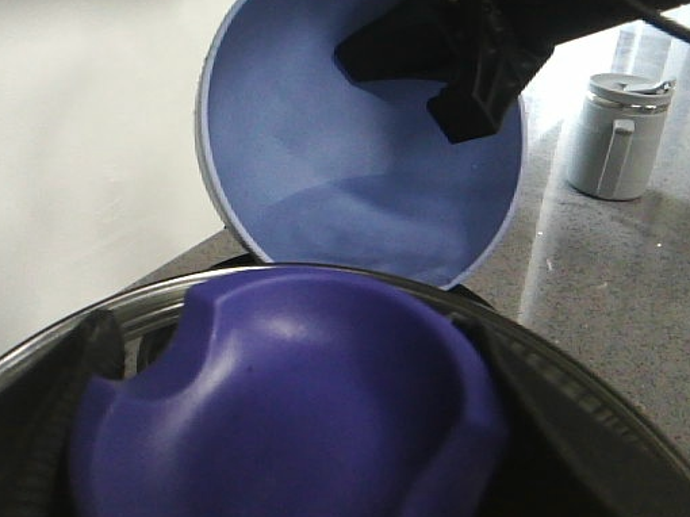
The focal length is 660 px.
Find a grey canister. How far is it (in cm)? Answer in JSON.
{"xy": [616, 134], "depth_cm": 70.9}
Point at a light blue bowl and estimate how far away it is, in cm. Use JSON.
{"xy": [330, 171], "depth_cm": 33.0}
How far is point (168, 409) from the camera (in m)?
0.087
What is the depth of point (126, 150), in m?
0.511
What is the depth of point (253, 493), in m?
0.084
